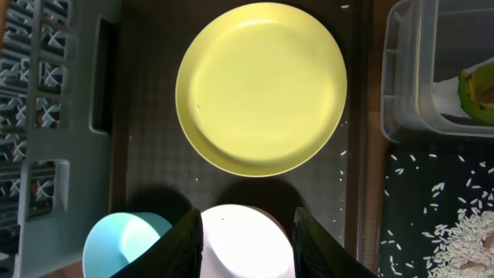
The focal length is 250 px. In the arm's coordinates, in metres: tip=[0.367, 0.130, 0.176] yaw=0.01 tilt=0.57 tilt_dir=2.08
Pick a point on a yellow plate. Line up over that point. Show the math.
Yellow plate: pixel (261, 96)
Going straight down, the gripper lands at: (294, 181)
Offset right in the picture ~ -0.035 m
Offset up in the picture ~ 0.093 m
Picture right, in the arm's axes = (cos(yaw), sin(yaw)) = (cos(0.01), sin(0.01)) = (1.000, 0.010)
Picture up, in the arm's axes = (-sin(yaw), cos(yaw)) = (-0.010, 1.000)
Move = offset right * picture right + offset up * picture up = -0.035 * (1.000, 0.010) + 0.093 * (-0.010, 1.000) = (-0.036, 0.093) m
Target = tip + move = (0.367, 0.130) + (-0.036, 0.093) = (0.331, 0.223) m
Length of the move = sqrt((-0.036)**2 + 0.093**2) = 0.100 m
Already lined up (within 0.02 m)? 0.100 >= 0.02, so no
